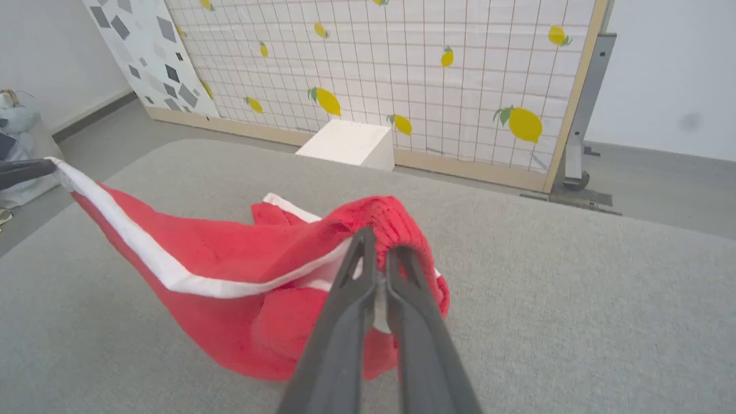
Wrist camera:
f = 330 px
Query: What distance is pixel x=597, y=367 from the camera at?
Result: 26 cm
Query: Please identify which of pixel x=708, y=217 and pixel x=308, y=193 is nearest the camera.
Result: Pixel x=308, y=193
Query: Who's farther from the camera here, pixel x=486, y=156 or pixel x=125, y=138?
Result: Pixel x=125, y=138
Query: Identify whichever of pixel x=637, y=287 and pixel x=620, y=369 lies farther from the camera.
Result: Pixel x=637, y=287
